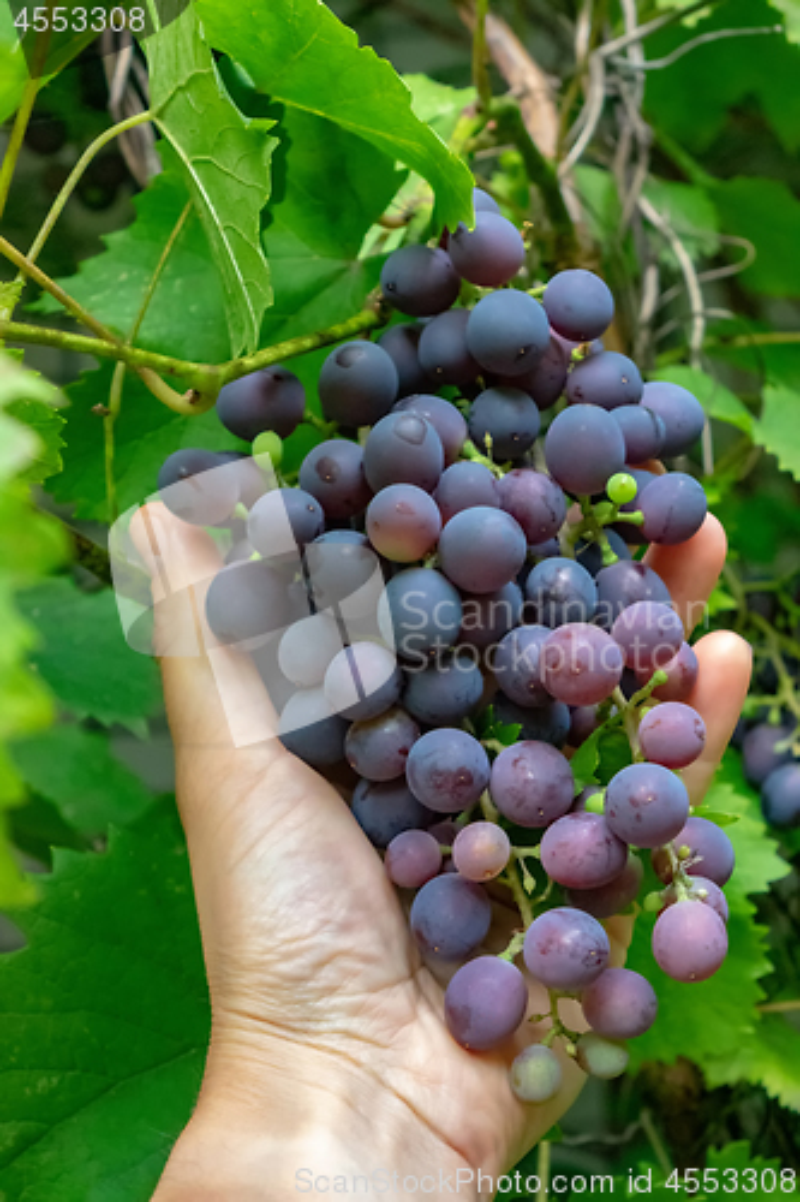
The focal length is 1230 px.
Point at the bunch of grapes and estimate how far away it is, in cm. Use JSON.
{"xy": [484, 631], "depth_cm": 23.4}
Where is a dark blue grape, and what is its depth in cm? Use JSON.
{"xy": [263, 405], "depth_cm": 24.7}
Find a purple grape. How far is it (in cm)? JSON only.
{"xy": [486, 1003], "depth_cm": 22.1}
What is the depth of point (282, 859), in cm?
24.7
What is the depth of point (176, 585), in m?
0.254
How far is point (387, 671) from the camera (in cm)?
22.7
